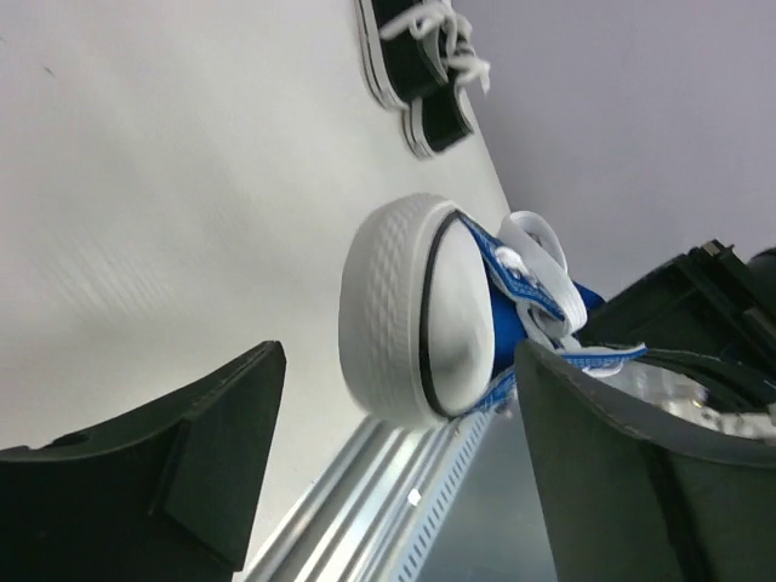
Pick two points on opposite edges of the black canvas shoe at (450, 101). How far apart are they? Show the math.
Real size ≈ 12.9 cm
Edges: (418, 157), (477, 56)
Apparent size = √((477 - 418)² + (157 - 56)²) = 117 px
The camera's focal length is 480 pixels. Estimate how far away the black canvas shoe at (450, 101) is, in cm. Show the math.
Depth = focal length · real size / apparent size = 480 · 12.9 / 117 = 52.9 cm
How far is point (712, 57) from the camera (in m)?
0.598
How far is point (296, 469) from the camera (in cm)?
37.3
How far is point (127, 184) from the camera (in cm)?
30.1
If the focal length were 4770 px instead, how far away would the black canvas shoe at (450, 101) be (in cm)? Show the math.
Depth = focal length · real size / apparent size = 4770 · 12.9 / 117 = 525.9 cm
